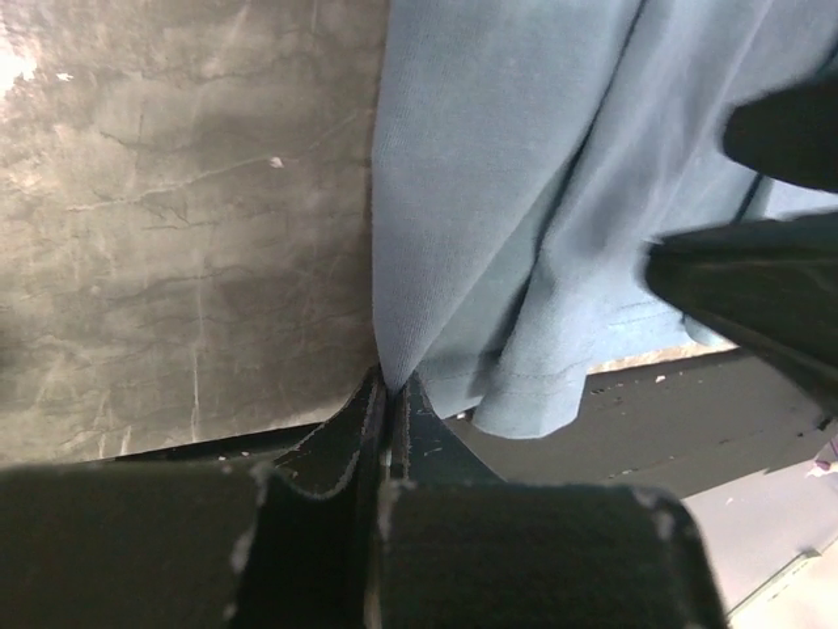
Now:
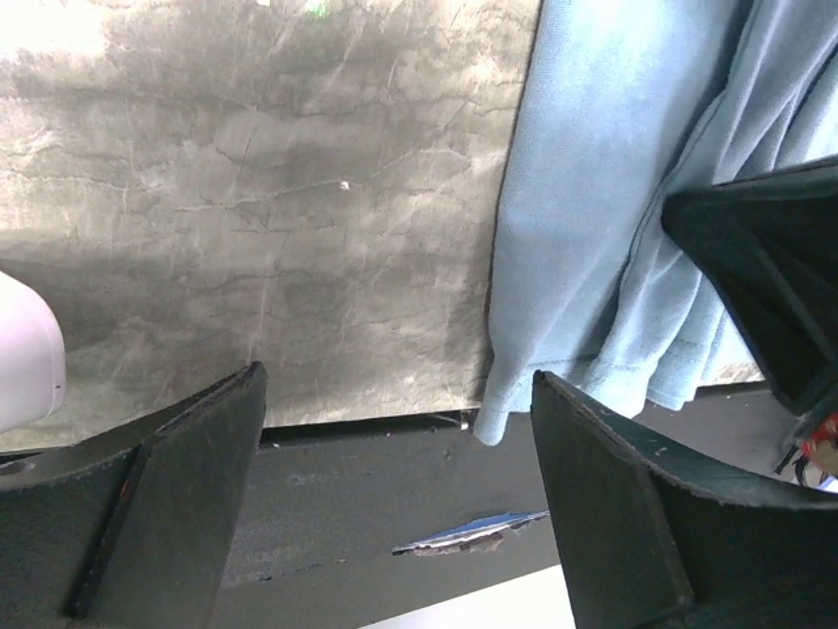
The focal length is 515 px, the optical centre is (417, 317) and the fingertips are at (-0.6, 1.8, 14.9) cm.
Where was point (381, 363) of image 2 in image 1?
[354, 359]
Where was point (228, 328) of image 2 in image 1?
[163, 338]
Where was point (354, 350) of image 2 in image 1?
[319, 348]
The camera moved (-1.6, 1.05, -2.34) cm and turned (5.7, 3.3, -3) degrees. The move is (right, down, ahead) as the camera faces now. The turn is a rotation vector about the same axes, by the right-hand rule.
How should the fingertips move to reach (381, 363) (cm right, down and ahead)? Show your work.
Same point in image 1: (354, 359)
Lens distortion: small
Without the rotation = (354, 359) rotated by (-5.7, -3.3, 3) degrees = (319, 408)
Shift in x = 319 - 381 = -62 px
Pixels from centre = 319 - 417 = -98 px
Depth = (focal length * move right - pixels from centre * move ahead) / shift = (515 * (-1.6) - (-98) * (-2.34)) / (-62) = (-824 - 229.32) / (-62) = -1053.32 / (-62) = 17.0 cm
Right of the camera = (x - centre x) * depth / focal length = (381 - 417) * 17.0 / 515 = -1.2 cm
Down from the camera = (y - centre y) * depth / focal length = (363 - 317) * 17.0 / 515 = 1.5 cm
Offset = (right, down, depth) - fingertips = (-1.2, 1.5, 17.0) - (-0.6, 1.8, 14.9) = (-0.6, -0.3, 2.1) cm
Between the fingers? maybe
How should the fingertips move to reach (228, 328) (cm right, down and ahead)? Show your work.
Same point in image 1: (163, 338)
Lens distortion: small
Without the rotation = (163, 338) rotated by (-5.7, -3.3, 3) degrees = (121, 376)
Shift in x = 121 - 228 = -107 px
Pixels from centre = 121 - 417 = -296 px
Depth = (focal length * move right - pixels from centre * move ahead) / shift = (515 * (-1.6) - (-296) * (-2.34)) / (-107) = (-824 - 692.64) / (-107) = -1516.64 / (-107) = 14.2 cm
Right of the camera = (x - centre x) * depth / focal length = (228 - 417) * 14.2 / 515 = -5.2 cm
Down from the camera = (y - centre y) * depth / focal length = (328 - 317) * 14.2 / 515 = 0.3 cm
Offset = (right, down, depth) - fingertips = (-5.2, 0.3, 14.2) - (-0.6, 1.8, 14.9) = (-4.6, -1.5, -0.7) cm
Between the fingers? maybe
